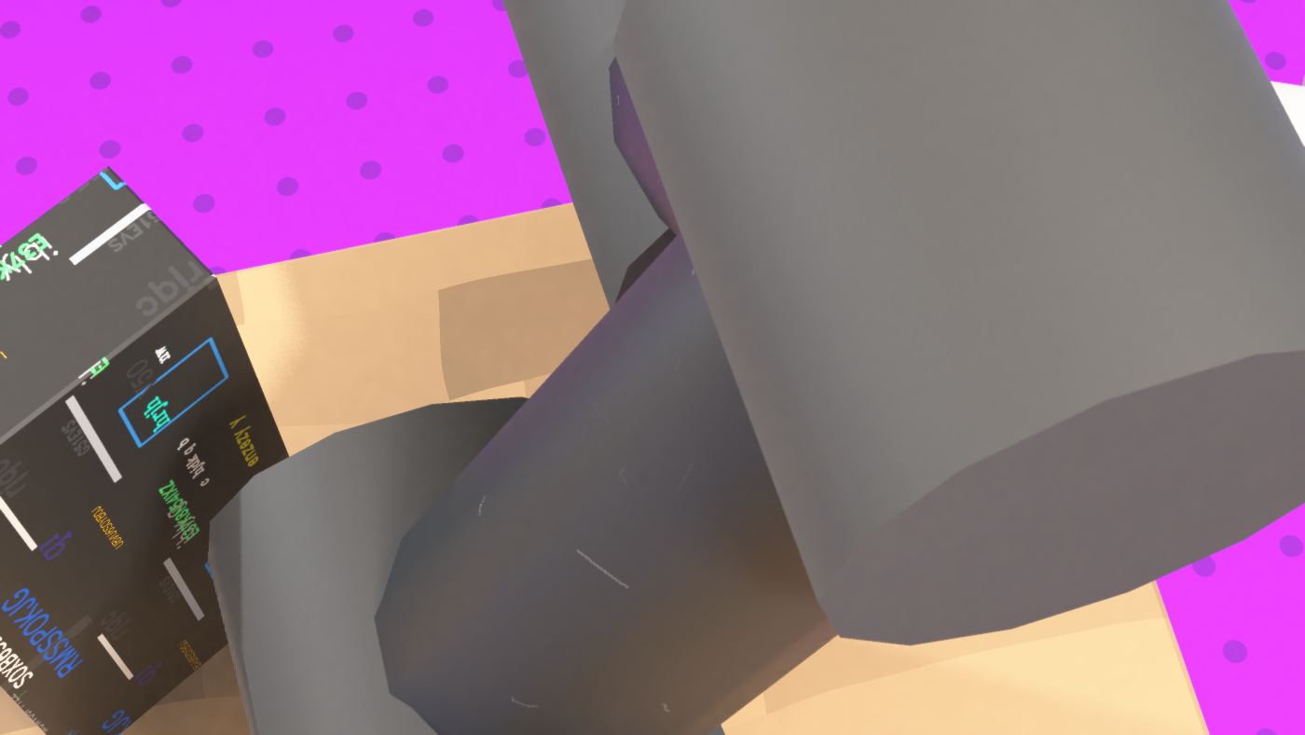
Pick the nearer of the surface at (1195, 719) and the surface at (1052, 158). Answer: The surface at (1052, 158)
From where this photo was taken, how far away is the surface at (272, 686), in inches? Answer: 17.3 in
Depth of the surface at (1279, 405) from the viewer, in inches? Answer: 11.6 in
